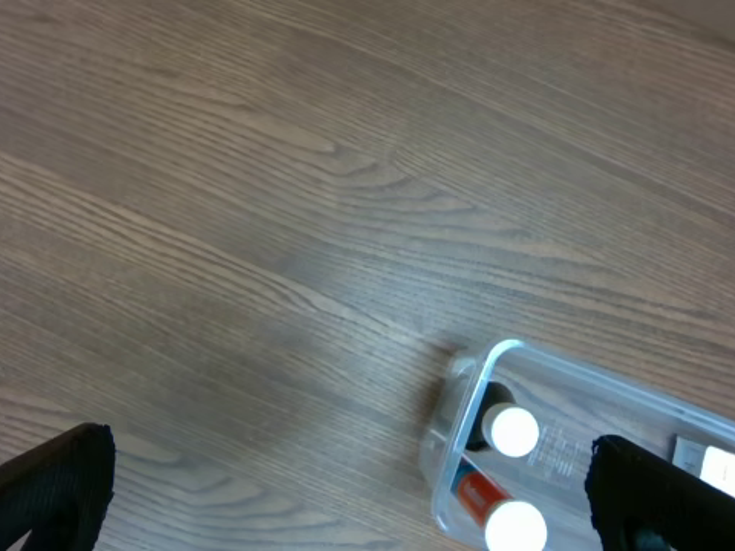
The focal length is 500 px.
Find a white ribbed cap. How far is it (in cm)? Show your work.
Location: (516, 518)
Edge pixels: (486, 525), (545, 525)
Size in the image = 545 - 486 = 59 px
Physical size ≈ 3.3 cm
Distance from the camera = focal length × physical size / size in the image = 500 × 3.3 / 59 = 28.0 cm
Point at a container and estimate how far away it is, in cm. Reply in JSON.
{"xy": [587, 404], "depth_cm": 42.5}
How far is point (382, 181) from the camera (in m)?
0.426
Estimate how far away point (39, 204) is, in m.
0.395
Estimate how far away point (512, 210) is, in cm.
43.5
